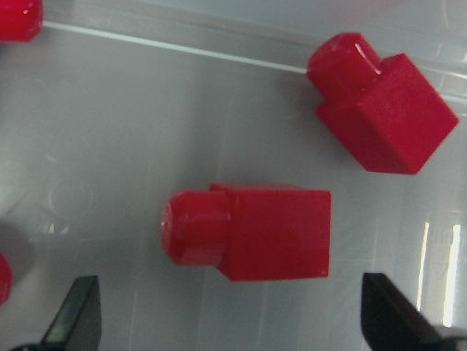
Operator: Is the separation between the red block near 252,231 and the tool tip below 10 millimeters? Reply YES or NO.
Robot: NO.
